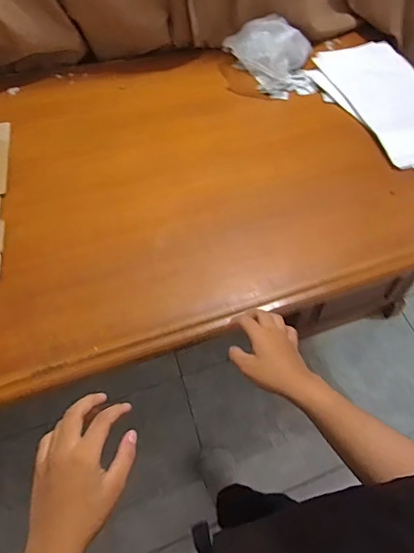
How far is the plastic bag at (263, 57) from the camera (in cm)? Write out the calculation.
Opposite edges: (247, 22), (311, 94)
Physical size ≈ 23.9 cm
Size in the image = √((311 − 247)² + (94 − 22)²) = 96 px
Focal length ≈ 440 px
Distance = focal length × physical size / size in the image = 440 × 23.9 / 96 = 109.5 cm
